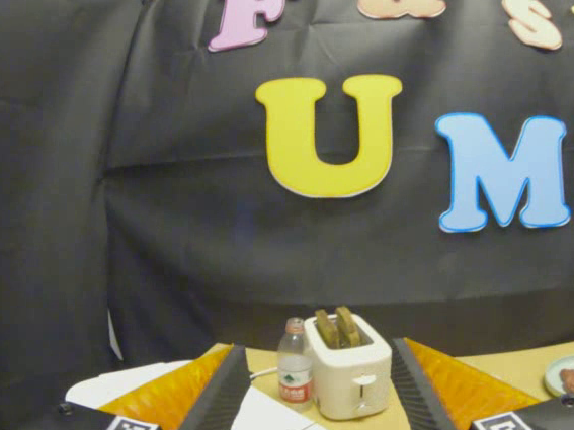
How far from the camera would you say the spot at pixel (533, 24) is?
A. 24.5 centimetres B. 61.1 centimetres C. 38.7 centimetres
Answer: B.
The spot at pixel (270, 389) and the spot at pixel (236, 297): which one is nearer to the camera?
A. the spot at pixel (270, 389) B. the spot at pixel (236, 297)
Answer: A.
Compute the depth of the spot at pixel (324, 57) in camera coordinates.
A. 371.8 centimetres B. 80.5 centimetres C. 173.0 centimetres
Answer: B.
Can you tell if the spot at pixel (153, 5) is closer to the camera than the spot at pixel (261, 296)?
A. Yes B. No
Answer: B.
